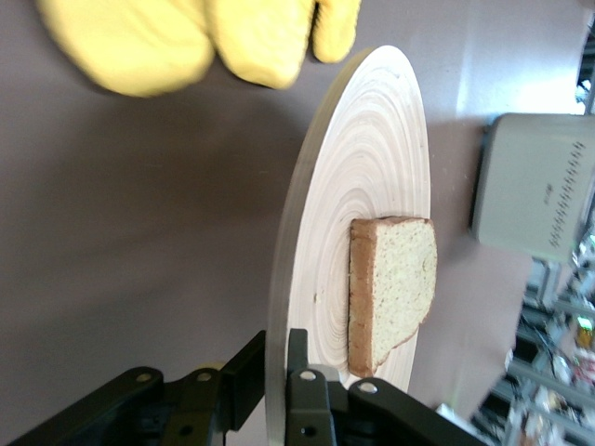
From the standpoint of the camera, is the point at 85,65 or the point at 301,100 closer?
the point at 85,65

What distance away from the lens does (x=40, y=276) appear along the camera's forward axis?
8.05 inches

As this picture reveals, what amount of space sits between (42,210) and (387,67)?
0.703ft

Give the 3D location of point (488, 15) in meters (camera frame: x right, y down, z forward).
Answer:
(0.282, -0.318, 0.536)

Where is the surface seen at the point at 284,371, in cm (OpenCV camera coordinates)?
(-0.6, 5.2, 12.9)

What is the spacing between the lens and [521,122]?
57.3cm

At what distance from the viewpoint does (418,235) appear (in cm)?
29.4

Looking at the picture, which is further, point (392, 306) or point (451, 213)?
point (451, 213)

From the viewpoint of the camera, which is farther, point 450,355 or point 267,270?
point 450,355

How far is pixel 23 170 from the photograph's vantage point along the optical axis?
0.188m

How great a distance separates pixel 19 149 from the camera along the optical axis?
185mm

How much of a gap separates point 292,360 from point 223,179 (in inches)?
6.95

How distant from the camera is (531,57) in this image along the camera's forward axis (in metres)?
0.716

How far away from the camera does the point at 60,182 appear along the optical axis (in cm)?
20.1

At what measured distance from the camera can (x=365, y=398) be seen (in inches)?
4.15

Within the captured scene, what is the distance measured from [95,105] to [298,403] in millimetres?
197

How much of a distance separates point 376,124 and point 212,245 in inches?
5.97

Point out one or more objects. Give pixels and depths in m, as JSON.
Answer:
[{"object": "toast", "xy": [400, 279], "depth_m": 0.279}, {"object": "plate", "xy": [372, 177], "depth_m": 0.254}]
